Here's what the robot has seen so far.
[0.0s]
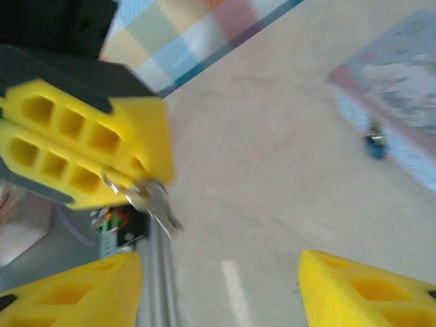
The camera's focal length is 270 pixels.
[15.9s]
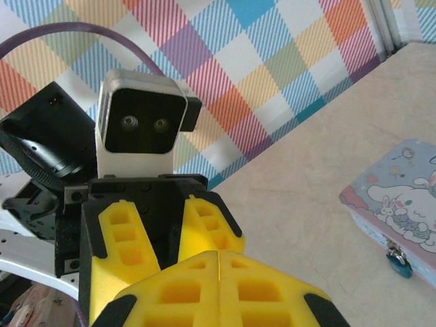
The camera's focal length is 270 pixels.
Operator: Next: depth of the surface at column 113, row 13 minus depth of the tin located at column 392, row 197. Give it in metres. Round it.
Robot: Around 0.22 meters
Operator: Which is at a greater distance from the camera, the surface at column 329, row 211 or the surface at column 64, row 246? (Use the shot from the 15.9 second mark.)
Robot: The surface at column 329, row 211
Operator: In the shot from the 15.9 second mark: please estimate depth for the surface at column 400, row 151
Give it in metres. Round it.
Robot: Around 0.35 meters
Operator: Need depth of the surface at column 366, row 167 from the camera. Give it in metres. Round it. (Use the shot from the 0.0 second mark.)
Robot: Around 0.33 meters
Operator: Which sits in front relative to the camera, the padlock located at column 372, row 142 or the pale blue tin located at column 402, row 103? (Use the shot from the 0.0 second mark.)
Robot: The pale blue tin
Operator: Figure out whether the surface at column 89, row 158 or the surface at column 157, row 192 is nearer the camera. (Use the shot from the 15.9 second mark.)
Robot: The surface at column 157, row 192
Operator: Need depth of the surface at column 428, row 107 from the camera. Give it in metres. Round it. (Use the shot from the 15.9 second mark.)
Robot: Around 0.47 meters
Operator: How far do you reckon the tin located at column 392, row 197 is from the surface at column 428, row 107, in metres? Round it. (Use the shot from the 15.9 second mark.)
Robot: Around 0.26 meters
